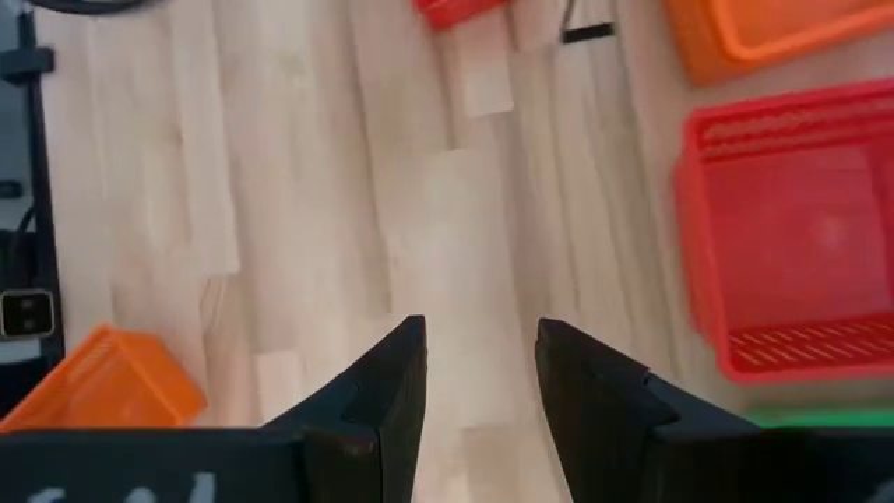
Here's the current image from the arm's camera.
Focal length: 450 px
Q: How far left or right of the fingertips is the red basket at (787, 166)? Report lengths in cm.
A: Probably 17.8 cm to the right.
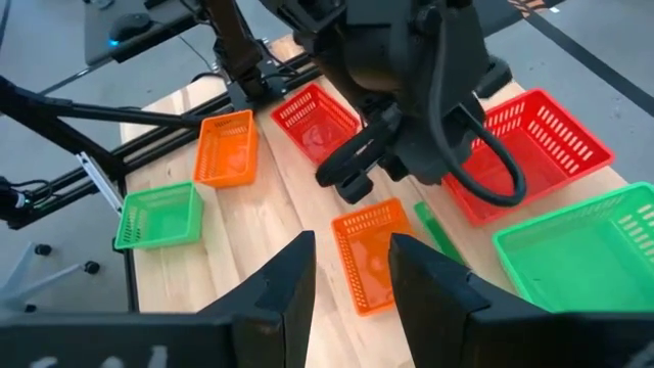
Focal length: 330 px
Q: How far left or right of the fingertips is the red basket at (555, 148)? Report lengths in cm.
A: Probably 27.1 cm to the right.
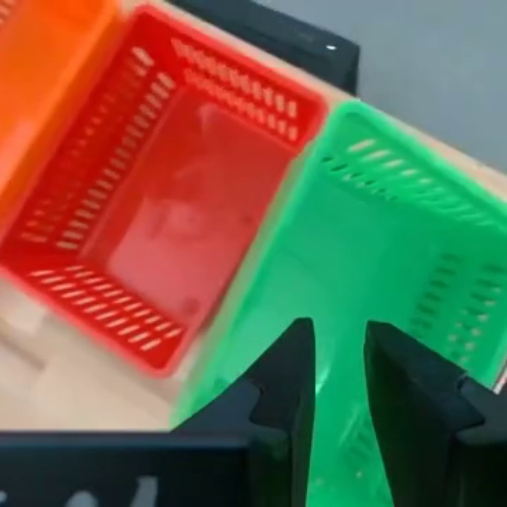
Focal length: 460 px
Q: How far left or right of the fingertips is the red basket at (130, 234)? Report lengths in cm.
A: Probably 11.7 cm to the left.
